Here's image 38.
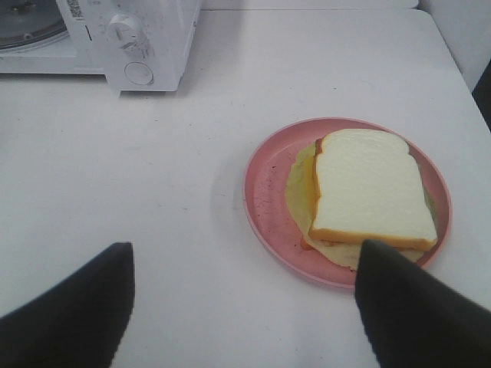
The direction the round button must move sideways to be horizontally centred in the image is right.
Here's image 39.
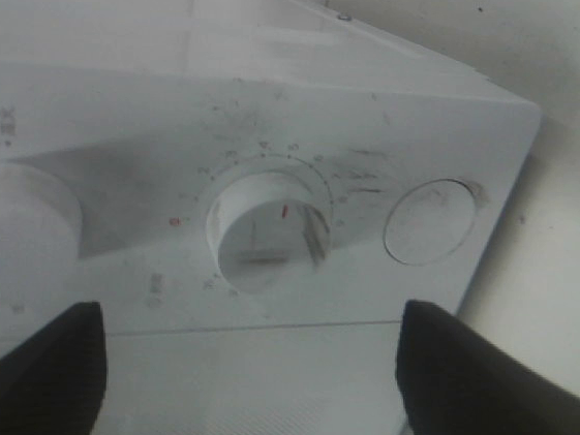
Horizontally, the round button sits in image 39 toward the right.
